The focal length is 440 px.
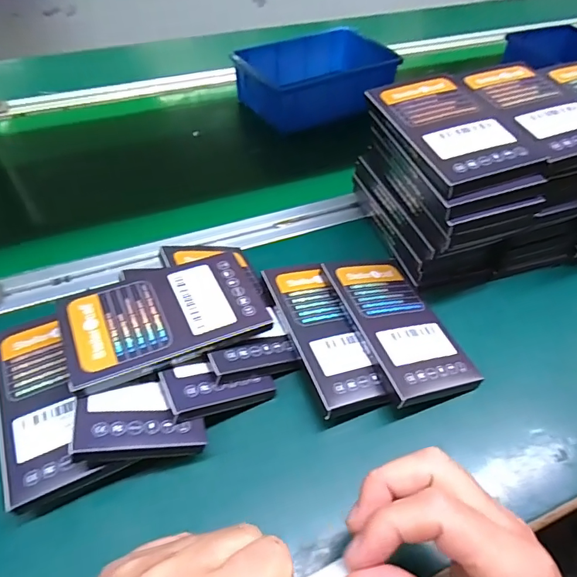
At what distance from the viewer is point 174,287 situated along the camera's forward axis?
1.048 ft

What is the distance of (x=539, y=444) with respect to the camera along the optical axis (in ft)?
1.00

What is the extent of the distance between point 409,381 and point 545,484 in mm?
108

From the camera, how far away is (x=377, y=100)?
36.0 cm

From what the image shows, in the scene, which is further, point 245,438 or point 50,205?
point 50,205

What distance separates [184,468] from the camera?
0.30 meters

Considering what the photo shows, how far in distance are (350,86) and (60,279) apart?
1.364 feet

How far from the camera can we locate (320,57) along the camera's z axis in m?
0.64

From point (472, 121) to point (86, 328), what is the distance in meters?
0.31

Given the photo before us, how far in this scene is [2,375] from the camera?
30.2cm

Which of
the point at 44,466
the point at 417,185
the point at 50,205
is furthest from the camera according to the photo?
the point at 50,205

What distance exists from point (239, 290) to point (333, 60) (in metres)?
0.48

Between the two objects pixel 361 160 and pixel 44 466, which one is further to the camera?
pixel 361 160

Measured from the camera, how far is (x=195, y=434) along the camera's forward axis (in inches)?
11.05

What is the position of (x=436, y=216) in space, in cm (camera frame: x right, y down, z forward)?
(10.9, -5.3, 32.5)

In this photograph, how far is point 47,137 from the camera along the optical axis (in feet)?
2.08

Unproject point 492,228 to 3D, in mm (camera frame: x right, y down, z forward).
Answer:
(155, -45, 334)

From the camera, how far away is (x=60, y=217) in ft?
2.35

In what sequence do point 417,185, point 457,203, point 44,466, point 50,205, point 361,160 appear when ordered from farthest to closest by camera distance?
1. point 50,205
2. point 361,160
3. point 417,185
4. point 457,203
5. point 44,466

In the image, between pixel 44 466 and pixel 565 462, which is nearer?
pixel 44 466

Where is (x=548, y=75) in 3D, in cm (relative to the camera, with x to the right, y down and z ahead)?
(22.7, -18.7, 38.5)

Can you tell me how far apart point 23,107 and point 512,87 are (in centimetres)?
58.9

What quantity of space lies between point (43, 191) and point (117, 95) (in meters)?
0.19
